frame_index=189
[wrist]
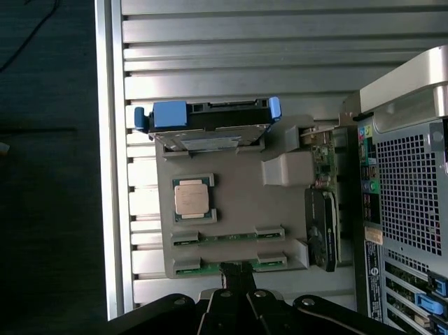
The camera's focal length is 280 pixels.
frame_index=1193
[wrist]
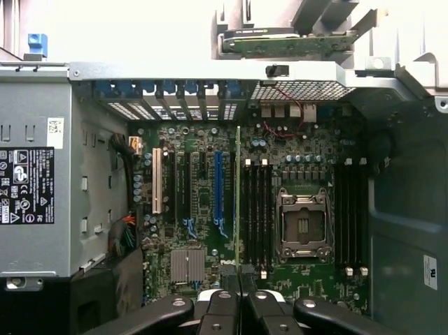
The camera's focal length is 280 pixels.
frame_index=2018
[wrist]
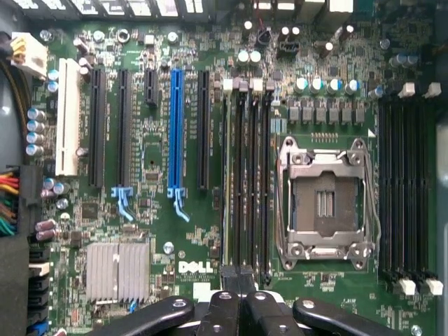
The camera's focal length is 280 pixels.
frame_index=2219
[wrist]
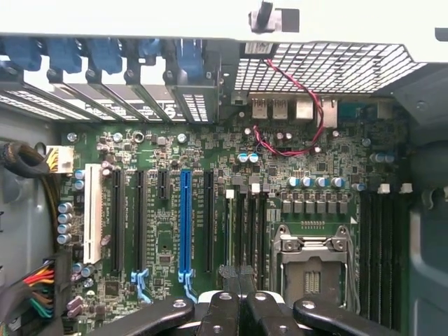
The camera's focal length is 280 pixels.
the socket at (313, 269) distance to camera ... 25.1 centimetres.
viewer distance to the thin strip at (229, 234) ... 23.3 centimetres.
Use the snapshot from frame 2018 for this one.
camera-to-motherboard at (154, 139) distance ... 21.7 centimetres.
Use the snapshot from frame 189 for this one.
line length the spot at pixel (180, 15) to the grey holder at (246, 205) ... 28.2 centimetres.
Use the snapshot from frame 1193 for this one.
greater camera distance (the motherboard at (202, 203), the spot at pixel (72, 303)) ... The motherboard at (202, 203).
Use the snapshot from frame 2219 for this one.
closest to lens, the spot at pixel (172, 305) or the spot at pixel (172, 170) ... The spot at pixel (172, 305).
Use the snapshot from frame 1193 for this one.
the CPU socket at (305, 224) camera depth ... 37.5 centimetres.
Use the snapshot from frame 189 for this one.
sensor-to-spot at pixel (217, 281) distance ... 37.3 centimetres.
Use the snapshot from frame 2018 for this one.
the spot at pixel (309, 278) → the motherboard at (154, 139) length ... 16.4 centimetres.
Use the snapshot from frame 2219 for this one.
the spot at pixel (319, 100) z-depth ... 22.6 centimetres.
